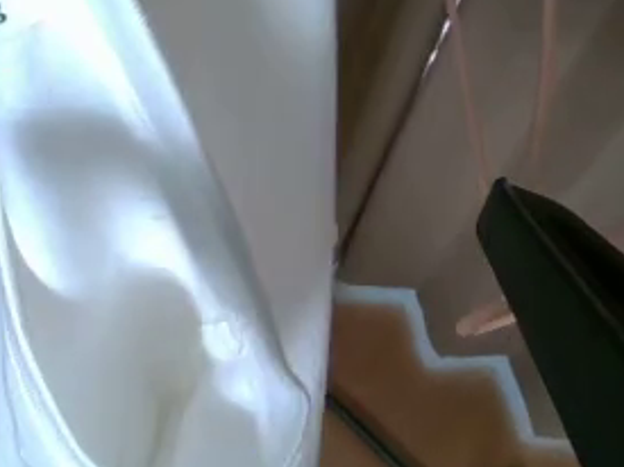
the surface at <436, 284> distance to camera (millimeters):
1256
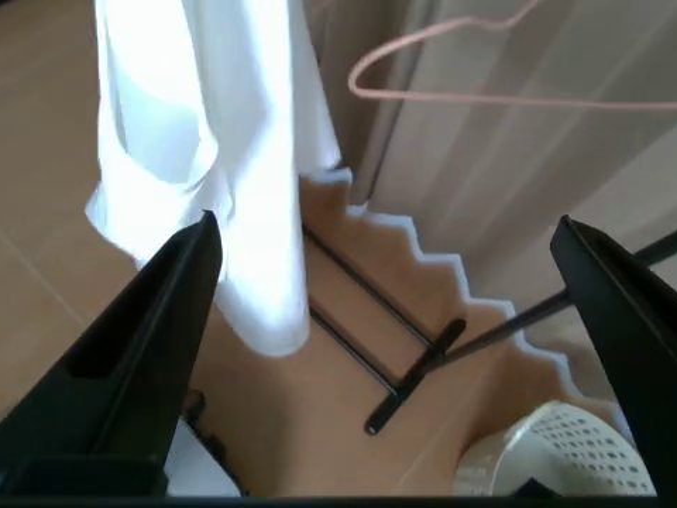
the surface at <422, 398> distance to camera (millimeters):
1158
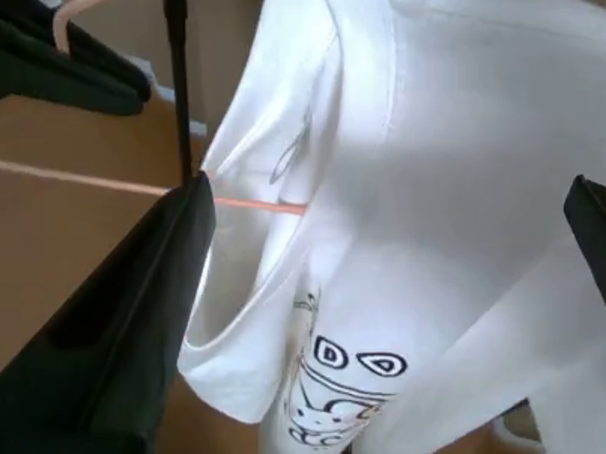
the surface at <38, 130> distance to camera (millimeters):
1437
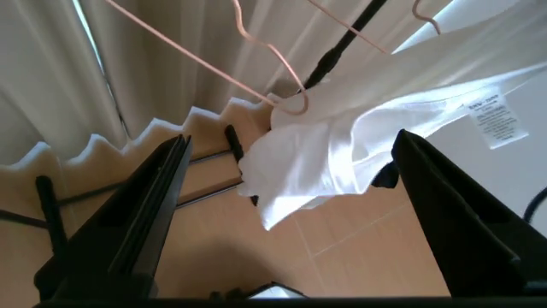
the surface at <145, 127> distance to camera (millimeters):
1135
